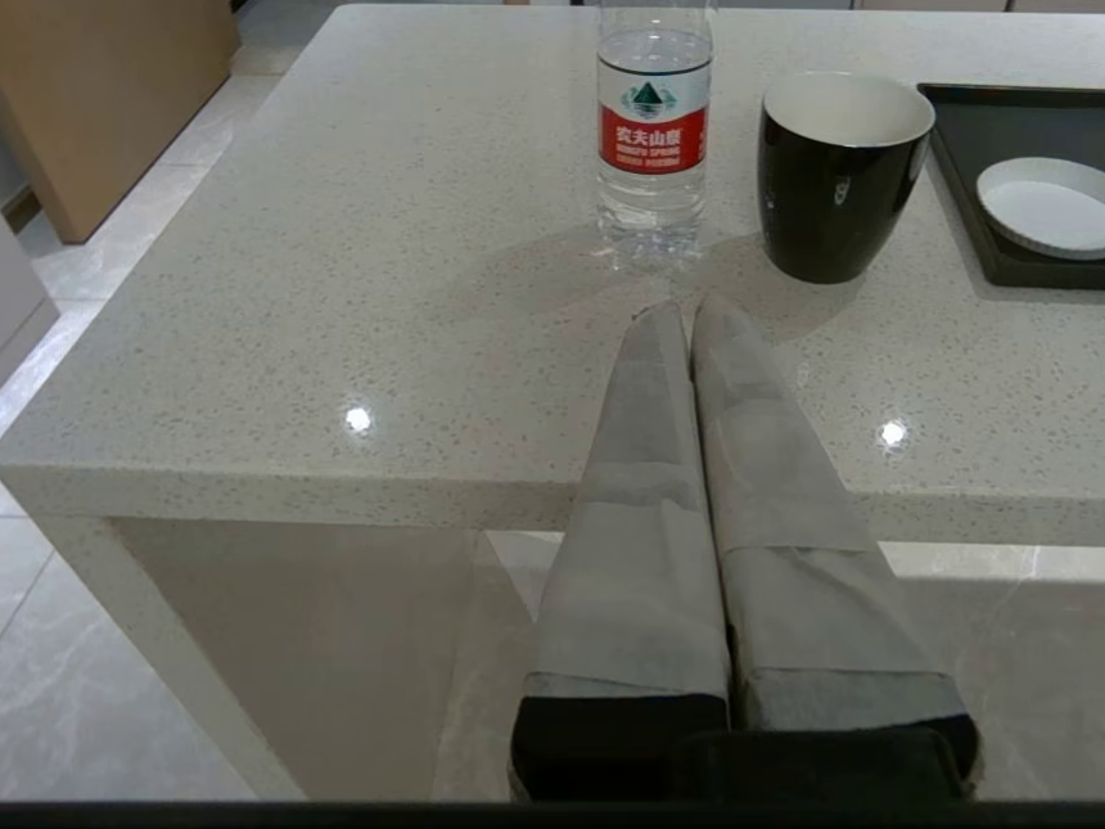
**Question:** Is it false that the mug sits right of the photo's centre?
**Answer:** no

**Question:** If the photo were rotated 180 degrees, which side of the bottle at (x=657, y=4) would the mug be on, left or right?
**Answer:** left

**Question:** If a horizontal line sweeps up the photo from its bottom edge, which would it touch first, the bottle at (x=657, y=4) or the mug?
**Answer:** the mug

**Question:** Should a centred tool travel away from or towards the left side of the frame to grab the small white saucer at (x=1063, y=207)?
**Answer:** away from

